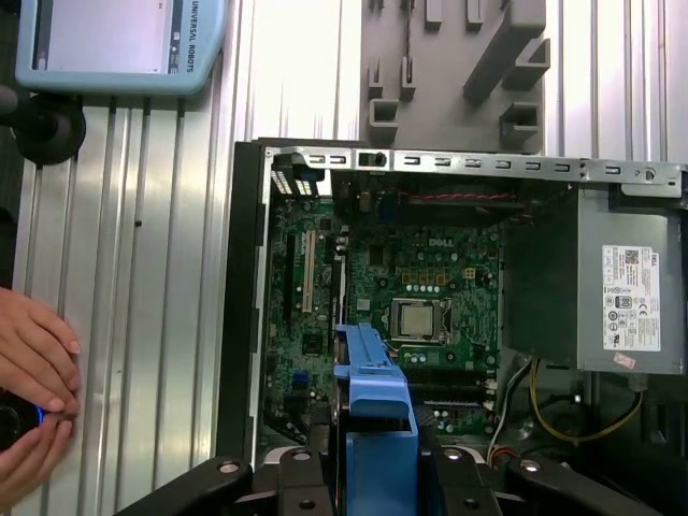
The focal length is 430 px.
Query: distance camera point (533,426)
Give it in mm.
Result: approximately 452 millimetres
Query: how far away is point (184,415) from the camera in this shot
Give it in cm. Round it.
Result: approximately 47 centimetres
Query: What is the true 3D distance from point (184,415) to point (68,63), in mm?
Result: approximately 409 millimetres
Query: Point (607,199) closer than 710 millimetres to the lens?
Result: yes
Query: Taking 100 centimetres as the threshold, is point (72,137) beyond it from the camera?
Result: no
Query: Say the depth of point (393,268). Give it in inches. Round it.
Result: approximately 18 inches
